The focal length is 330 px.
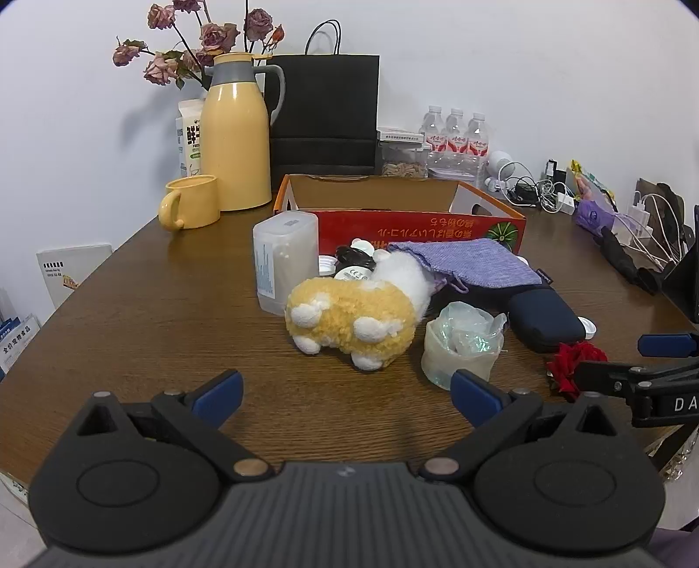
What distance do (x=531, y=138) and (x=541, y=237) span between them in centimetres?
44.8

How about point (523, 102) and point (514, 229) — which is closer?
point (514, 229)

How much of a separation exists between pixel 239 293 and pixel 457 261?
0.23 m

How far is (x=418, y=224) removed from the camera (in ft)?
1.23

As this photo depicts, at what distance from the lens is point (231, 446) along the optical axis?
6.7cm

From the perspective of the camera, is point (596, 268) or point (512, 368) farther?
point (596, 268)

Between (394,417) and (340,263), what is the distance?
0.596ft

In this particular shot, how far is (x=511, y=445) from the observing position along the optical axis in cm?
7.1

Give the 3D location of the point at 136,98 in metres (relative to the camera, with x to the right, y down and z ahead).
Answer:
(-0.583, -0.535, 0.645)

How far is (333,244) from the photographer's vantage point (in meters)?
0.38

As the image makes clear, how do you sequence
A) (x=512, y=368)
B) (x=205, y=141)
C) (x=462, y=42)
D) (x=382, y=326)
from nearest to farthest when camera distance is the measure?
(x=382, y=326)
(x=512, y=368)
(x=205, y=141)
(x=462, y=42)

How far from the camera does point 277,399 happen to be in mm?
218

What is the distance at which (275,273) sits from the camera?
0.28 m

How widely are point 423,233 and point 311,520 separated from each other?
0.37 metres

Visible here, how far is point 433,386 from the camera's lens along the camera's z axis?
0.764ft

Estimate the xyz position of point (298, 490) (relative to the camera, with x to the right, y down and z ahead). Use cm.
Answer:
(-0.9, 3.7, 5.3)

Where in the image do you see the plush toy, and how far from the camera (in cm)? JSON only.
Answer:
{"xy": [354, 321], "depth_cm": 22.2}

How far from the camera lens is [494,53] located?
649 millimetres
